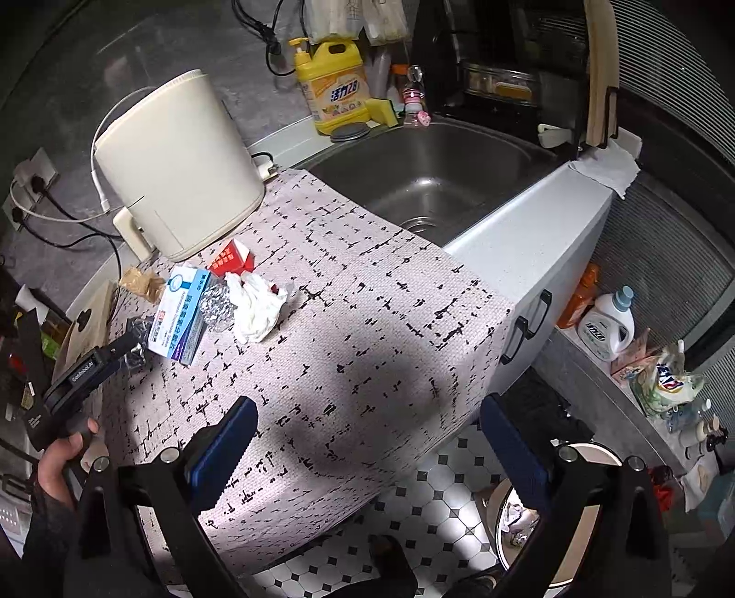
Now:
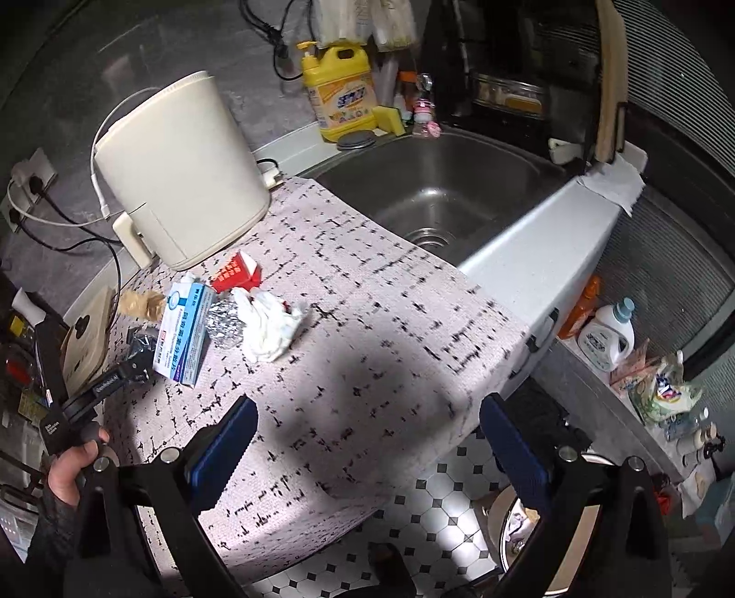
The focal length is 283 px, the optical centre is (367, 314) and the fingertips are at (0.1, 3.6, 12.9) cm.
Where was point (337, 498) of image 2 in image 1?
[321, 476]
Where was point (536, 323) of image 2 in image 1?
[523, 302]
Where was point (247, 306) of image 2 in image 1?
[239, 289]
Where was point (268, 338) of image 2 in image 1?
[256, 318]
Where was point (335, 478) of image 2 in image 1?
[317, 454]
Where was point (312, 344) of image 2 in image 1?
[299, 324]
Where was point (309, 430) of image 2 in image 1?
[294, 407]
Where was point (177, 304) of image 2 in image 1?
[180, 287]
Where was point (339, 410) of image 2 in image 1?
[323, 386]
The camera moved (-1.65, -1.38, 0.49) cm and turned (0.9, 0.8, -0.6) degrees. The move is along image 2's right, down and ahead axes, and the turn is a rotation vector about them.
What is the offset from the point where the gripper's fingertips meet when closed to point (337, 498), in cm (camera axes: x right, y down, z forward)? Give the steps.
In image 1: (321, 476)
Lens distortion: too large to triangulate
Depth ≈ 17.5 cm
Right of the camera ≈ -2.2 cm
Down from the camera ≈ 13.4 cm
Offset = (right, down, depth) − fingertips = (-2.2, 13.4, 17.5) − (0.1, 3.6, 12.9) = (-2.3, 9.8, 4.6) cm
Between the fingers? no
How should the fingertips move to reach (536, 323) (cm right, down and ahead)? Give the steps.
In image 1: (523, 302)
Lens distortion: too large to triangulate
Depth ≈ 22.0 cm
Right of the camera ≈ 15.1 cm
Down from the camera ≈ 0.8 cm
Offset = (right, down, depth) − fingertips = (15.1, 0.8, 22.0) − (0.1, 3.6, 12.9) = (15.0, -2.8, 9.1) cm
Between the fingers? no
